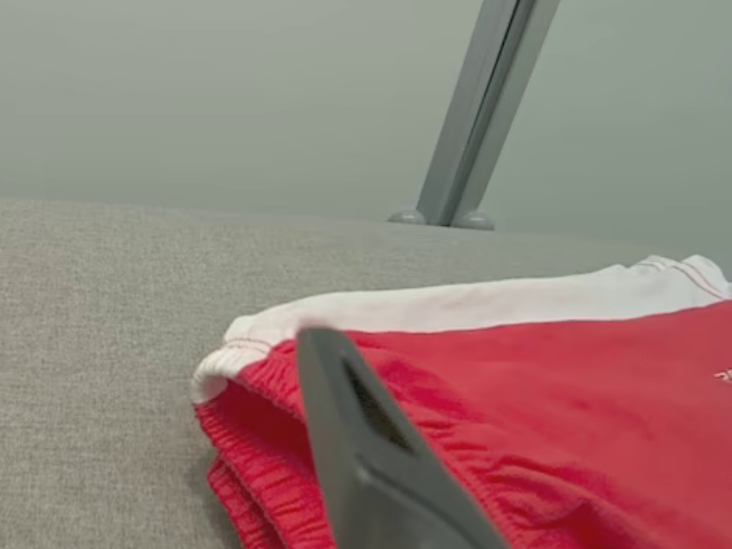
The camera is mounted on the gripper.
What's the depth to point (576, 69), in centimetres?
~75.0 cm
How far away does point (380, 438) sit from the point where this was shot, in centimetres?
~8.7 cm
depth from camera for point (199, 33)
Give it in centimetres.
~62.9 cm
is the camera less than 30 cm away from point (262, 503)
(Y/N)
Y
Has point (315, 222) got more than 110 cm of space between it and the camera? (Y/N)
N
